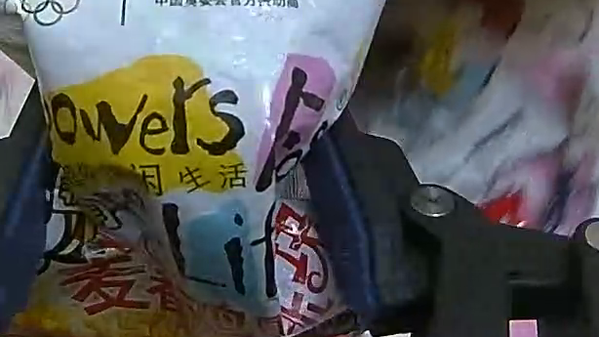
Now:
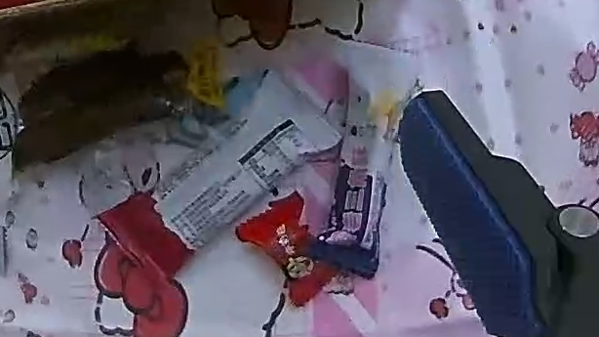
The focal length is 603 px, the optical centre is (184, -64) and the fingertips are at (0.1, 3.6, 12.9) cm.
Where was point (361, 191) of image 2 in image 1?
[584, 194]
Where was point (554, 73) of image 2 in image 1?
out of view
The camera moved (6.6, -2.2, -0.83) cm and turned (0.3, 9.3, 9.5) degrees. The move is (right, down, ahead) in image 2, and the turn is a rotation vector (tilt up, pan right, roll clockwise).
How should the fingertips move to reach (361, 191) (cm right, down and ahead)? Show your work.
Same point in image 1: (584, 194)
Lens distortion: too large to triangulate
Depth by eye ≈ 20.0 cm
Right of the camera ≈ 6.5 cm
Down from the camera ≈ 9.3 cm
From the fingertips = (right, down, depth) - fingertips = (6.5, 9.3, 20.0) - (0.1, 3.6, 12.9) = (6.4, 5.7, 7.1) cm
Would closing now pinch that exact spot? no
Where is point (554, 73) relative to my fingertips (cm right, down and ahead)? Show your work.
Same point in image 1: out of view, so can't triangulate
Depth by eye ≈ 19.6 cm
Right of the camera ≈ 14.3 cm
Down from the camera ≈ 5.3 cm
From the fingertips = (right, down, depth) - fingertips = (14.3, 5.3, 19.6) - (0.1, 3.6, 12.9) = (14.2, 1.7, 6.7) cm
Would closing now pinch that exact spot? no
